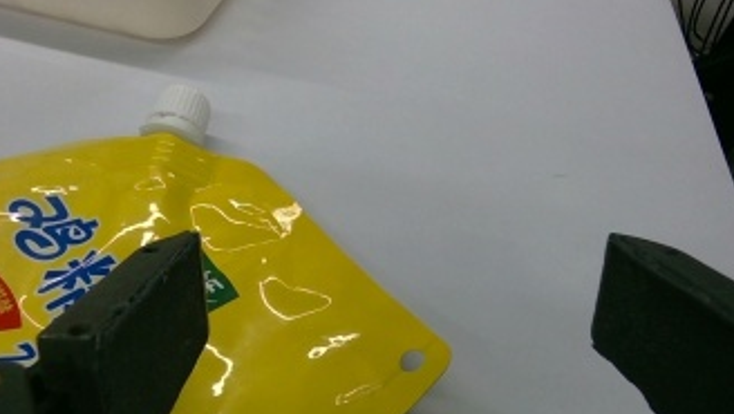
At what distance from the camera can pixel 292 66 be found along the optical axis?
230 mm

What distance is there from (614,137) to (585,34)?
8.6 centimetres

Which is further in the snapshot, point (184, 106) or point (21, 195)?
point (184, 106)

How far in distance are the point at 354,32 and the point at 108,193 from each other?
0.152m

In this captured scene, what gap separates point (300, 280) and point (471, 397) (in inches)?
2.41

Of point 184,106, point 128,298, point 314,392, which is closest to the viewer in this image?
point 128,298

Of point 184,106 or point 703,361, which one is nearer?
point 703,361

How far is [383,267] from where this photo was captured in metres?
0.166

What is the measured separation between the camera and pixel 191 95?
0.178 m

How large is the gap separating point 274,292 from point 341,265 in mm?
22

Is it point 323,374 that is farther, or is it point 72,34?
point 72,34

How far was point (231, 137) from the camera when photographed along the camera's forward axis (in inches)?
7.71

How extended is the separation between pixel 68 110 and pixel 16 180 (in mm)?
53

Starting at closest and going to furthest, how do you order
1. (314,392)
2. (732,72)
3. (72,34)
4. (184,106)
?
(314,392), (184,106), (72,34), (732,72)

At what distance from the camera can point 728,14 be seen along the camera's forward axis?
4.387 ft

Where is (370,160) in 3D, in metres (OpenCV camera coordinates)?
(0.001, -0.019, 0.198)

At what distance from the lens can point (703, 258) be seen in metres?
0.188

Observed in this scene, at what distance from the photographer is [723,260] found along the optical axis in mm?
188

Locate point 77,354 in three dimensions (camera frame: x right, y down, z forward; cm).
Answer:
(-3.7, 1.9, 6.0)

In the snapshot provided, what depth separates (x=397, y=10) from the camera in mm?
272

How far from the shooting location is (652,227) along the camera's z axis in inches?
7.64

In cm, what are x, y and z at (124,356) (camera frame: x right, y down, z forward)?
(-3.4, 2.1, 6.6)

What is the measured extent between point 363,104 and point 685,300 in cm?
16.4
